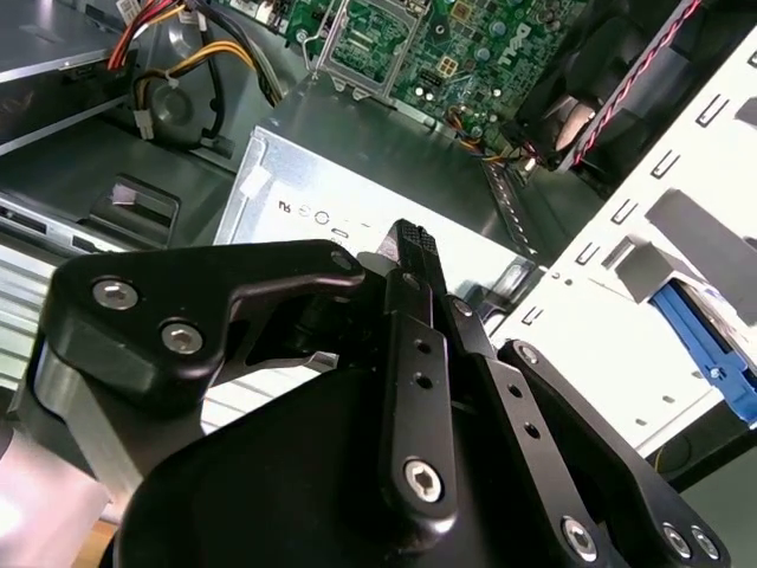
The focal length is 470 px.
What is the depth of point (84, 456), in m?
0.073
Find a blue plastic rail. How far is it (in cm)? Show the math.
Pixel: (699, 336)
Edges: (697, 364), (725, 341)
Apparent size = sqrt((725 - 697)**2 + (364 - 341)**2) = 36 px
Real size ~ 2.2 cm
Depth = focal length * real size / apparent size = 470 * 2.2 / 36 = 28.7 cm
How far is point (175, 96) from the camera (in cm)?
32.9
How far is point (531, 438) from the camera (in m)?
0.082
